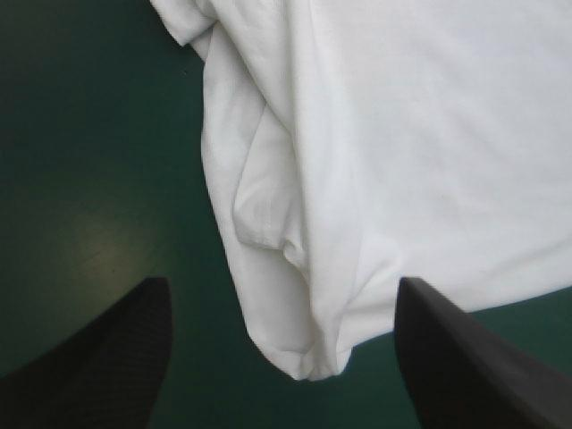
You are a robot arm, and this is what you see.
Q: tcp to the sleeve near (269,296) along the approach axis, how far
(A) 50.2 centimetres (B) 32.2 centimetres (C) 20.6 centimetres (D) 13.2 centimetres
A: (D)
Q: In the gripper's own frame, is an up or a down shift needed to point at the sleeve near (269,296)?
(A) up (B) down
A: (B)
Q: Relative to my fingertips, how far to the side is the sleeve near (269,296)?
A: Left by 0.8 centimetres.
